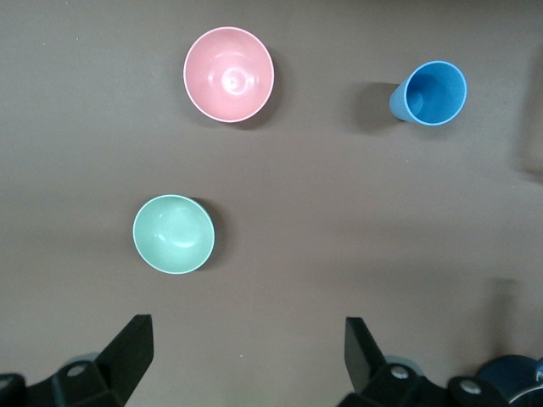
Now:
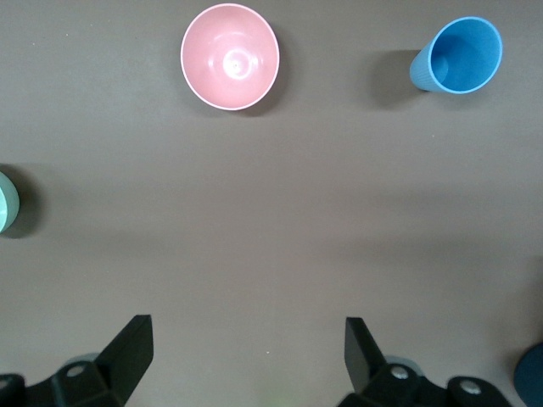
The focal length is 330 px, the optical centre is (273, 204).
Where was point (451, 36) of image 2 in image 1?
[425, 75]
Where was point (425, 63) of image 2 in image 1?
[402, 96]
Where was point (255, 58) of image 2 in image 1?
[252, 78]
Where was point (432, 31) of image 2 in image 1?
[410, 69]
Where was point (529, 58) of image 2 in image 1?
[491, 101]
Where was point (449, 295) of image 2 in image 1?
[415, 309]
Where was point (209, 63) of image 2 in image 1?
[209, 77]
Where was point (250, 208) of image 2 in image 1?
[236, 214]
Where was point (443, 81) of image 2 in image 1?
[417, 114]
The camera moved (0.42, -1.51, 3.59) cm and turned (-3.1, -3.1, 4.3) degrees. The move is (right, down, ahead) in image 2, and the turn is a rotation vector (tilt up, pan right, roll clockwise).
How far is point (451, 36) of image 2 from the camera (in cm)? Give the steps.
In image 1: (425, 75)
Lens distortion: small
Corrected for the turn = (425, 75) rotated by (3.1, 3.1, -4.3) degrees = (440, 38)
Disparity in x = 440 - 451 = -11 px
Pixels from centre = 440 - 273 = 167 px
Depth = (focal length × move right - pixels from centre × move ahead) / disparity = (330 × 0.42 - 167 × 3.59) / (-11) = (138.6 - 599.53) / (-11) = -460.93 / (-11) = 41.9 cm
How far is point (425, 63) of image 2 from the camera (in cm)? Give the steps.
In image 1: (402, 96)
Lens distortion: small
Corrected for the turn = (402, 96) rotated by (3.1, 3.1, -4.3) degrees = (416, 63)
Disparity in x = 416 - 425 = -9 px, too small to triangulate
Depth ≈ 39.8 cm
